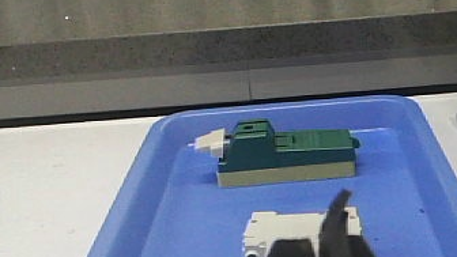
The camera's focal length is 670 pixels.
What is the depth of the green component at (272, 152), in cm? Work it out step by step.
Real size ≈ 11.1 cm
Edge pixels: (225, 152), (354, 152)
Size in pixels = 354 - 225 = 129 px
Distance from the camera = focal length * real size / size in pixels = 670 * 11.1 / 129 = 57.7 cm
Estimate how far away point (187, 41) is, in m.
0.73
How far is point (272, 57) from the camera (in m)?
0.74
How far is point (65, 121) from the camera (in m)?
0.76
